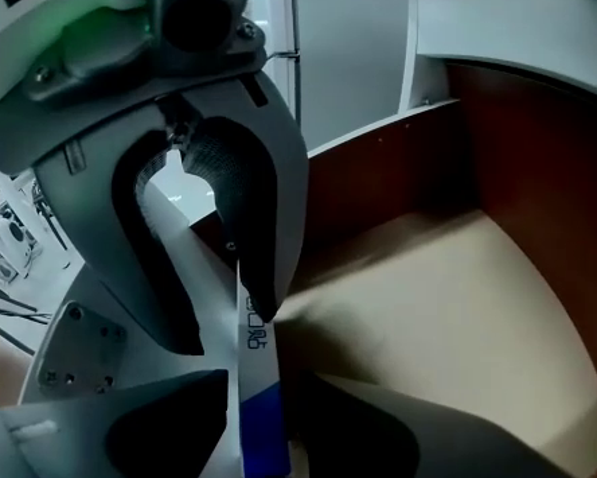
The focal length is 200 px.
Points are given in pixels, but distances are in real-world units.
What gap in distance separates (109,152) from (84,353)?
0.090 m

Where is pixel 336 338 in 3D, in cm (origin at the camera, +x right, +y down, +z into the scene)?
(3.5, 8.3, 16.0)

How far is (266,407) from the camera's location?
6.5 cm

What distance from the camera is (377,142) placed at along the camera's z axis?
0.172 metres

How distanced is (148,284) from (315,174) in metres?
0.158

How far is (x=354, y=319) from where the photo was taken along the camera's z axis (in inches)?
6.50

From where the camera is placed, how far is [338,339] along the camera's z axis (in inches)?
6.23

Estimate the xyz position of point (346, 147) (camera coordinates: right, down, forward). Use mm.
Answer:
(41, -78, 172)

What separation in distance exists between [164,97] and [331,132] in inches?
20.88

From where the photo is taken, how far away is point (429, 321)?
0.139 meters

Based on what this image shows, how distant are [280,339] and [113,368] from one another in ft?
0.484

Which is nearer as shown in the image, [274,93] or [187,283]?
[274,93]

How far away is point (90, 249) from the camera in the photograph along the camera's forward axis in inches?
2.34

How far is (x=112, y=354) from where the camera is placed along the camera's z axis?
62 mm

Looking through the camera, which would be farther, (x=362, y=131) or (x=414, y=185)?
(x=414, y=185)

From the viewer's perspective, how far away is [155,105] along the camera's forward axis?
7.2 cm

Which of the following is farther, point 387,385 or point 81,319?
point 387,385

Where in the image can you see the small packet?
(253, 329)
